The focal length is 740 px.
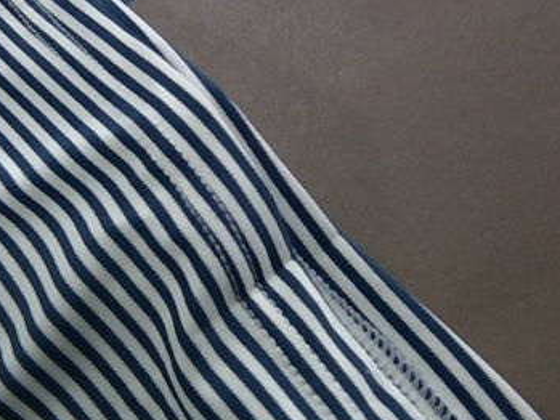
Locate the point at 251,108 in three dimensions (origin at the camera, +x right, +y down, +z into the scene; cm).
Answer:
(-0.8, -2.9, 21.6)

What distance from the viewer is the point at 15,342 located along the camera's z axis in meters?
0.185

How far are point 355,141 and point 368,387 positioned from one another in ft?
0.221

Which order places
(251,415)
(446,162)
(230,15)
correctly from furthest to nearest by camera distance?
(230,15)
(446,162)
(251,415)

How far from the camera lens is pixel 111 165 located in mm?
196

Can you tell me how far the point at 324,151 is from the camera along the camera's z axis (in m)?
0.208

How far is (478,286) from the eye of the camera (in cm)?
19.1

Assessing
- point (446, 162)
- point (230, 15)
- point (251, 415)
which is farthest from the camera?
point (230, 15)

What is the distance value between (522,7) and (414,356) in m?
0.103

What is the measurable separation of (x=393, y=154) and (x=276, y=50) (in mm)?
48

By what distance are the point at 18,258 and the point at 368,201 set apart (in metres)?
0.096

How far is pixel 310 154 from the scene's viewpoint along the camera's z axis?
8.21 inches

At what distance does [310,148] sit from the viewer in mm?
209

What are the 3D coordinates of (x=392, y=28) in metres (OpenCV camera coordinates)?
(0.032, -0.052, 0.218)

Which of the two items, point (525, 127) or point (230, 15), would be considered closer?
point (525, 127)

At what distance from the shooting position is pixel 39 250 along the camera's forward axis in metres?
0.196

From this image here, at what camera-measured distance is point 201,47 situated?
0.737ft

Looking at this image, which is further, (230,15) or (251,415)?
(230,15)

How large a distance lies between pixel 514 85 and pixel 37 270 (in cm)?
13.8

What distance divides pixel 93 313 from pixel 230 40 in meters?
0.092

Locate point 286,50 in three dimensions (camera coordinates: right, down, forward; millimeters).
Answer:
(2, -47, 220)

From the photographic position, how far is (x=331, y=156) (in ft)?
0.681
